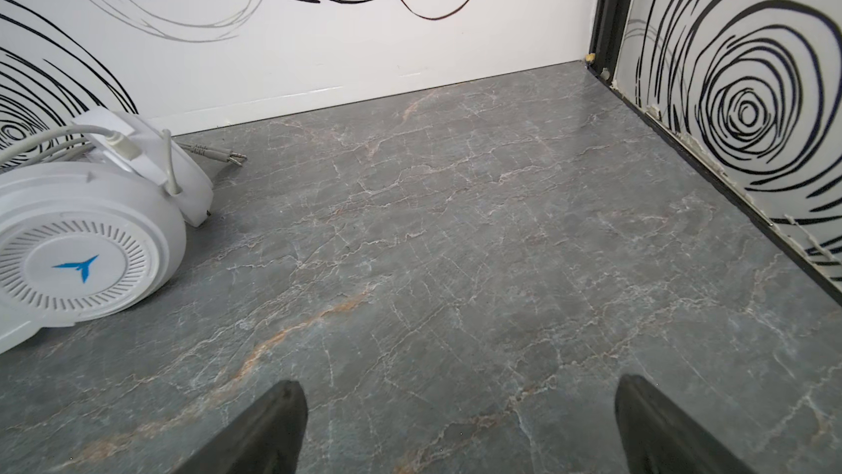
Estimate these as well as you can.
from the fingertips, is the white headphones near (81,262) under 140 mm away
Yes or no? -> No.
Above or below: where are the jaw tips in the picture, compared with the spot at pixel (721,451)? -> Above.
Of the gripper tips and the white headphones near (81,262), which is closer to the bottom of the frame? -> The gripper tips.
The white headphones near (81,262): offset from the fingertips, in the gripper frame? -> Left 220 mm; down 29 mm; forward 100 mm.
